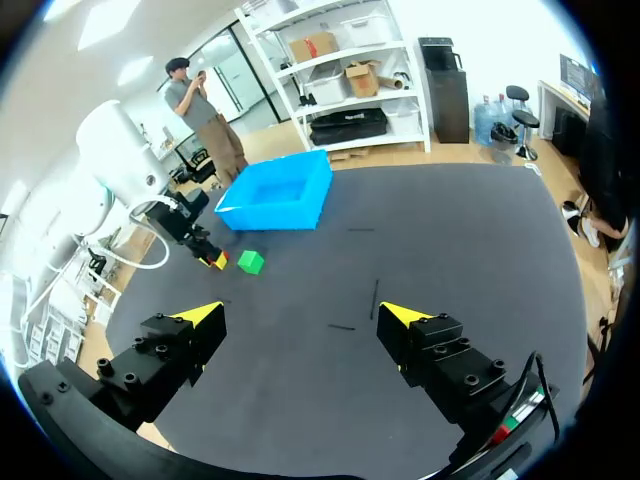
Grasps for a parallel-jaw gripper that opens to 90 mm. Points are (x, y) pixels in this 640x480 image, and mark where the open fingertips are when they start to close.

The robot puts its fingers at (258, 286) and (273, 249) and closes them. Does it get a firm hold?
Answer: No

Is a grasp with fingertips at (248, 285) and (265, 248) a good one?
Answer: Yes

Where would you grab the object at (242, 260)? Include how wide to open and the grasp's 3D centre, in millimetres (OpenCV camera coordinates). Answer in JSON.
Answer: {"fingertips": [[246, 277], [260, 253]], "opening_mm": 55, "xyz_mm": [-101, 59, 375]}

